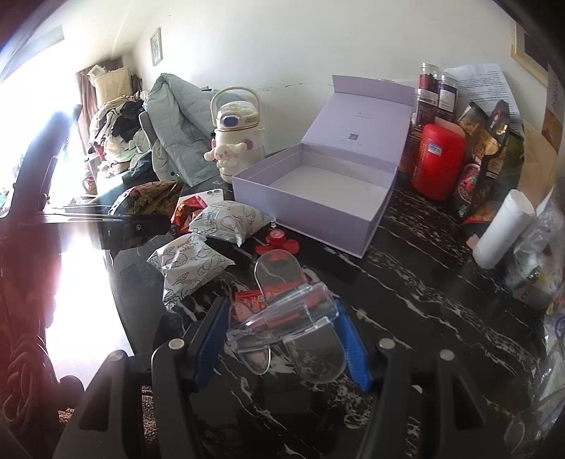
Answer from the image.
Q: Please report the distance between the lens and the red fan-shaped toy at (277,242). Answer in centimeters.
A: 26.7 cm
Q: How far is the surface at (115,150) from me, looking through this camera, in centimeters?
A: 151.6 cm
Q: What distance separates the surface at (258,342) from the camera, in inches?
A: 4.3 in
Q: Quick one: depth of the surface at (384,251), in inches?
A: 11.0 in
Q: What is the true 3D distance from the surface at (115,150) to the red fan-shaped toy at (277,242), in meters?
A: 2.239 m
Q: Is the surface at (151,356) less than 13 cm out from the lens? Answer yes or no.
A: Yes
